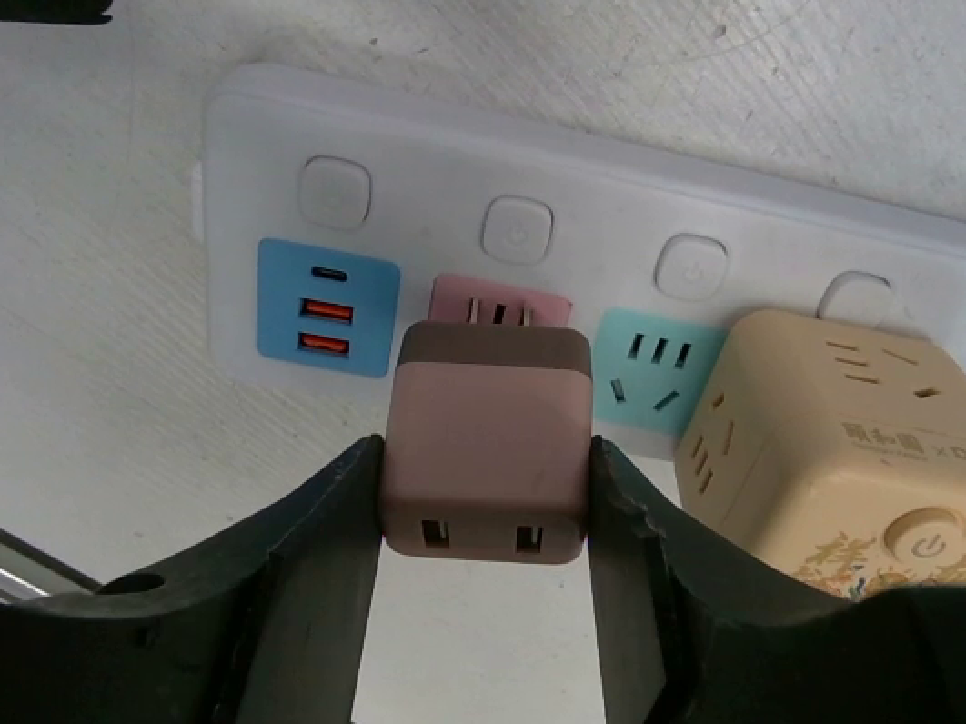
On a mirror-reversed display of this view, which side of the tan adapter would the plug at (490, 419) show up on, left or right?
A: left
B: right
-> B
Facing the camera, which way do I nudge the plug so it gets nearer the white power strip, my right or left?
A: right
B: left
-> B
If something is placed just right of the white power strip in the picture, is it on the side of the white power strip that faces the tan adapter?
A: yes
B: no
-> A
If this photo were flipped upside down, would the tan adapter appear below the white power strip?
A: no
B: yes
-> A
